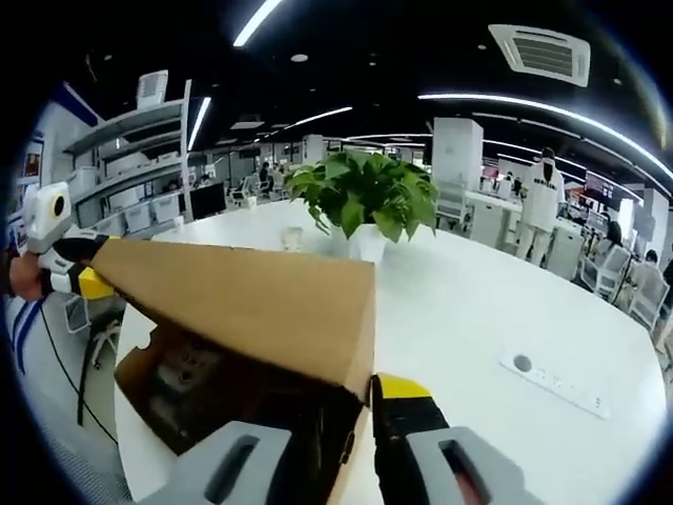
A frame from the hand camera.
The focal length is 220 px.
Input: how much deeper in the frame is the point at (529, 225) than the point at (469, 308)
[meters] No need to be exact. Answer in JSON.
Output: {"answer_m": 1.4}
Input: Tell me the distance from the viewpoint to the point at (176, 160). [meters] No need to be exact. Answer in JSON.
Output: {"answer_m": 1.3}
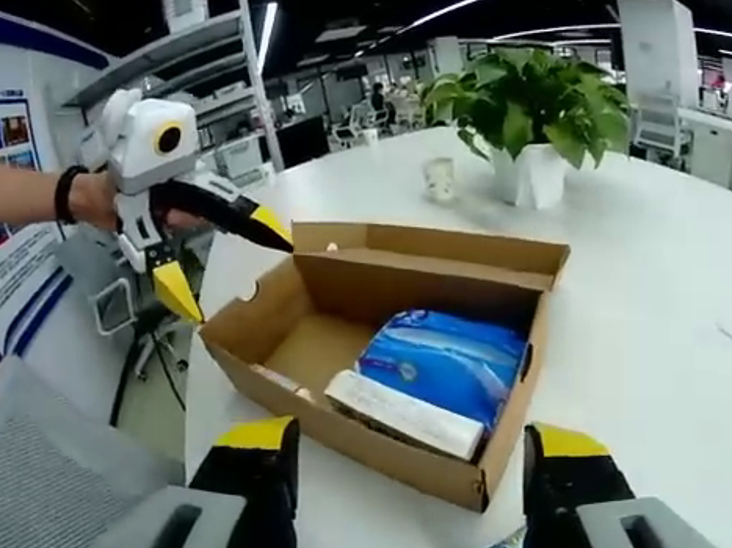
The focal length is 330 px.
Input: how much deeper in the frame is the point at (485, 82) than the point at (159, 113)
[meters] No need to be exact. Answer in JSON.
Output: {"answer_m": 0.2}
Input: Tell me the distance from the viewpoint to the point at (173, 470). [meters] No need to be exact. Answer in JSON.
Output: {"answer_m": 0.3}
